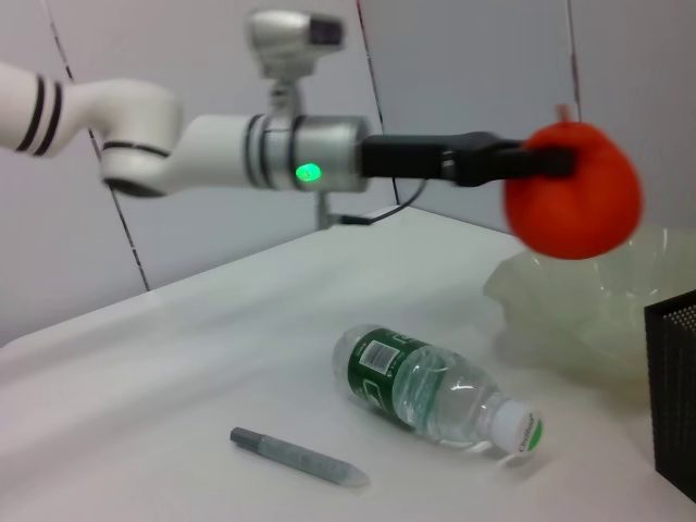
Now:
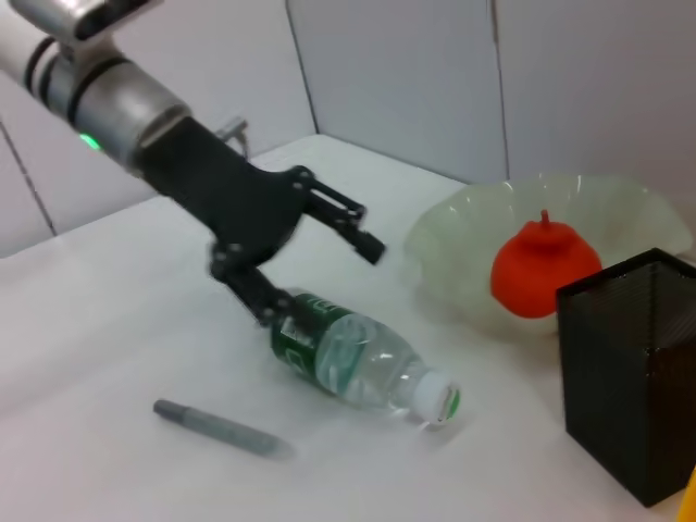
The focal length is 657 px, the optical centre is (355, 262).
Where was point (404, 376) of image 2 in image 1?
[482, 406]
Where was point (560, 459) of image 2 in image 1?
[653, 497]
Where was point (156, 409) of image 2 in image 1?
[232, 437]
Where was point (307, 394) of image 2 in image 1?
[382, 429]
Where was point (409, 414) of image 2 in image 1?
[489, 449]
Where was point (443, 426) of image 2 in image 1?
[525, 460]
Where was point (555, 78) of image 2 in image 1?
[637, 133]
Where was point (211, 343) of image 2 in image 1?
[289, 382]
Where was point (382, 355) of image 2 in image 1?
[461, 385]
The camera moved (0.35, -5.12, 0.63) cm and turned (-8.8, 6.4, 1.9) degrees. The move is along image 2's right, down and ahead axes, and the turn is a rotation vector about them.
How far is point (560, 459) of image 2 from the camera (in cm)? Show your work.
Same point in image 1: (653, 497)
Lens distortion: small
Corrected for the turn = (653, 497) rotated by (8.8, -6.4, -1.9) degrees = (564, 373)
Disparity in y = 373 - 459 = -86 px
Pixels from centre = 373 - 262 = 111 px
Depth = (focal length × move down - pixels from centre × move ahead) / disparity = (657 × (-5.12) - 111 × 0.63) / (-86) = (-3363.84 - 69.93) / (-86) = -3433.77 / (-86) = 39.9 cm
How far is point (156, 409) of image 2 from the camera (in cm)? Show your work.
Same point in image 1: (232, 437)
Lens distortion: small
Corrected for the turn = (232, 437) rotated by (8.8, -6.4, -1.9) degrees = (163, 341)
Disparity in y = 341 - 409 = -68 px
Pixels from centre = 341 - 262 = 79 px
Depth = (focal length × move down - pixels from centre × move ahead) / disparity = (657 × (-5.12) - 79 × 0.63) / (-68) = (-3363.84 - 49.77) / (-68) = -3413.61 / (-68) = 50.2 cm
